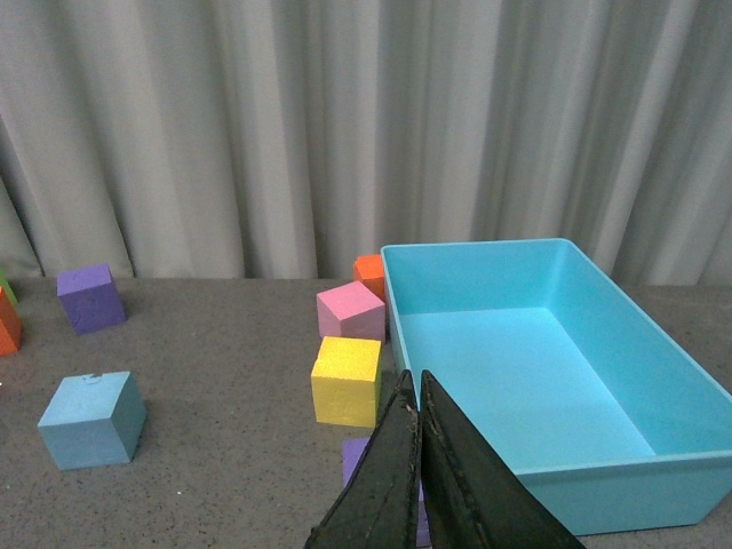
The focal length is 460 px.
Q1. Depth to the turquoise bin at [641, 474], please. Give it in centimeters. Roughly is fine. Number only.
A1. 30

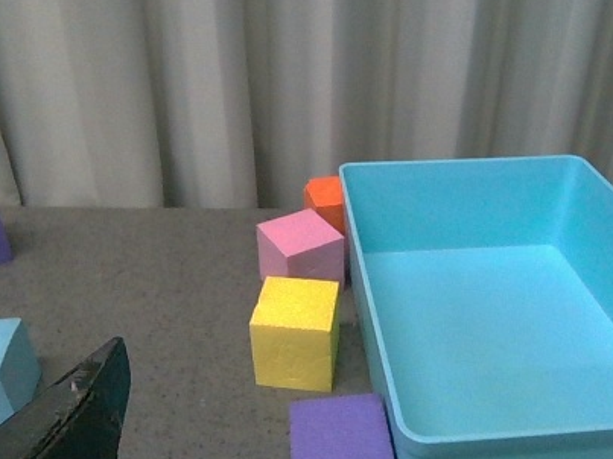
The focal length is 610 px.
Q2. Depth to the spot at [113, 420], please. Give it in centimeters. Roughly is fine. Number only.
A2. 9

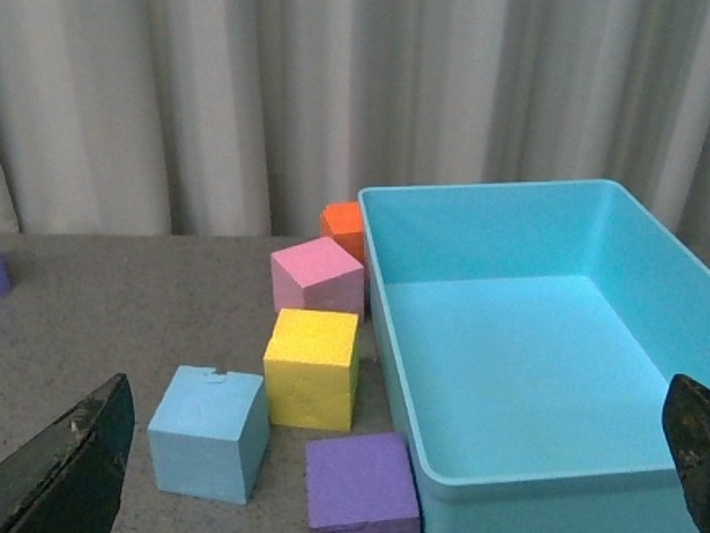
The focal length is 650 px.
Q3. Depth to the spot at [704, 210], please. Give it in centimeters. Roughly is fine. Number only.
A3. 74

